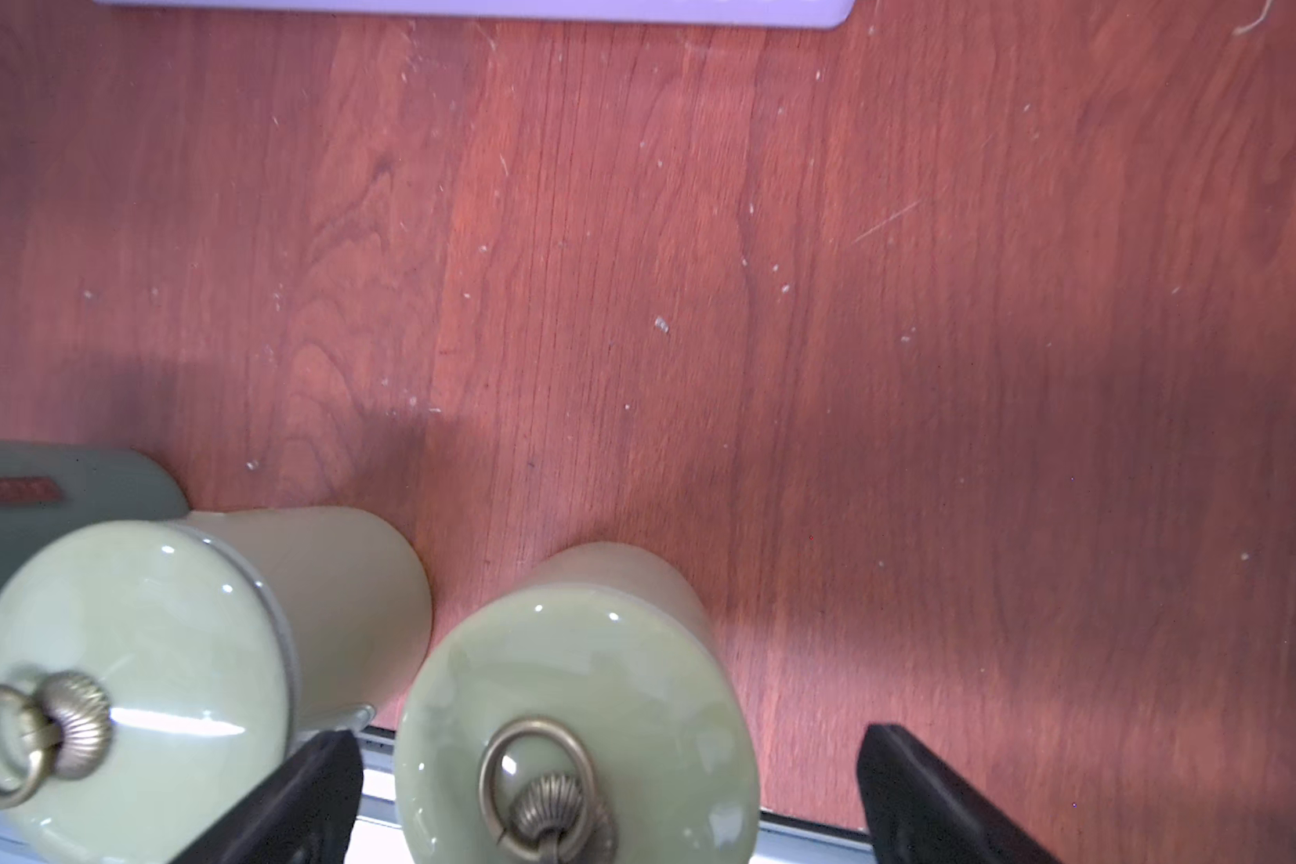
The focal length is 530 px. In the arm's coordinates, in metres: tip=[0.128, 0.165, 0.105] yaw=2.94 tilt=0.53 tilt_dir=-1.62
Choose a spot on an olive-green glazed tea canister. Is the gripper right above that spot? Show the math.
Olive-green glazed tea canister: pixel (577, 675)
Spot straight below the gripper: (621, 752)
Offset right in the picture ≈ -0.010 m
Offset up in the picture ≈ 0.012 m
Picture right, in the arm's axes = (cos(yaw), sin(yaw)) = (cos(2.94), sin(2.94)) = (-0.980, 0.200)
Picture up, in the arm's axes = (-sin(yaw), cos(yaw)) = (-0.200, -0.980)
Move = offset right × picture right + offset up × picture up = -0.010 × (-0.980, 0.200) + 0.012 × (-0.200, -0.980) = (0.007, -0.014) m
Target = tip + move = (0.128, 0.165) + (0.007, -0.014) = (0.135, 0.151) m
Distance to move = √(0.007² + (-0.014)²) = 0.016 m
Lined up (within 0.02 m)? 0.016 < 0.02, so yes
